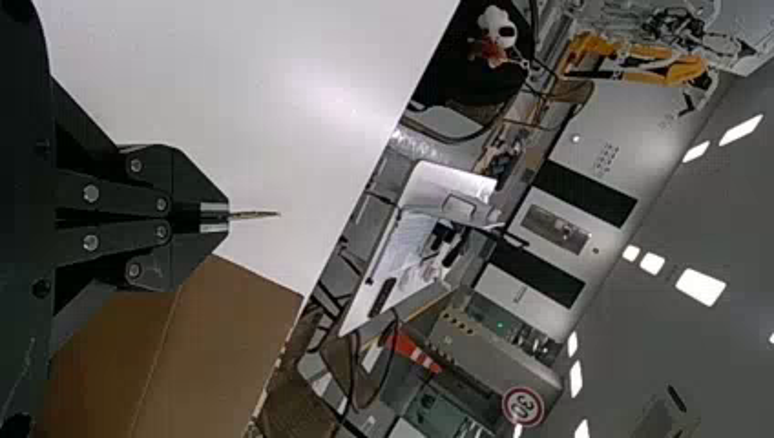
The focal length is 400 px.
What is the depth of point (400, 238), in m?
1.210
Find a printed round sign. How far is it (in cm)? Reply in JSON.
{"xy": [522, 402], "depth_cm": 448.8}
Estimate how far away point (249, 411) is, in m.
0.231
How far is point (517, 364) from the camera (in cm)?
756.4
